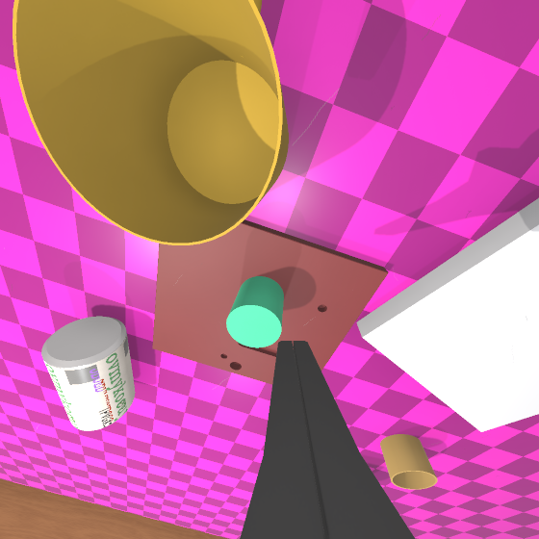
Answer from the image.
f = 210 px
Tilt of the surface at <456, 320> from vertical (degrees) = 90
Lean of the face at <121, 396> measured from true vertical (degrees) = 12
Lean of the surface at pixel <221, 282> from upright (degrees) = 90
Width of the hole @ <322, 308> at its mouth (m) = 0.009
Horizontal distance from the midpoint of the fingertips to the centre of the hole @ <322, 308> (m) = 0.052
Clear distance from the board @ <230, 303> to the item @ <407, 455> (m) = 0.154
